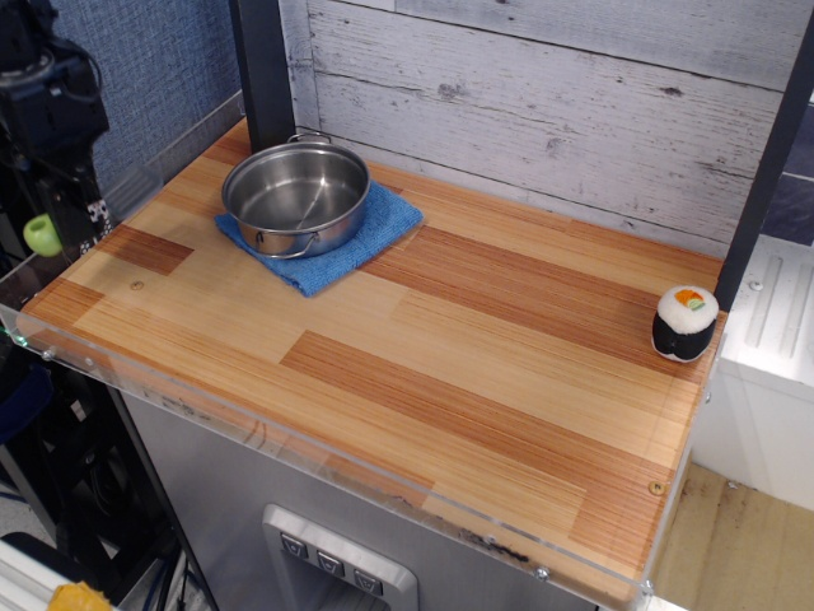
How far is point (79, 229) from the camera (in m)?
0.462
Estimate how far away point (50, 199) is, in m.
0.430
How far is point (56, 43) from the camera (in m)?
0.422
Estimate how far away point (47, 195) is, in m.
0.430
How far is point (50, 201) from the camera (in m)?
0.433
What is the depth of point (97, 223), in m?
0.469
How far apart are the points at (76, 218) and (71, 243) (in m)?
0.015
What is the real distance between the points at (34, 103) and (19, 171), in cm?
5.7
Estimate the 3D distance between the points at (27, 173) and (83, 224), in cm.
4.2
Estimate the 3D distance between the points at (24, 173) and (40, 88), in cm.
6.7
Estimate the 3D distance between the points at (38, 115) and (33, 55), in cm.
3.2
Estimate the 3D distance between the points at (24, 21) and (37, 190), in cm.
11.0
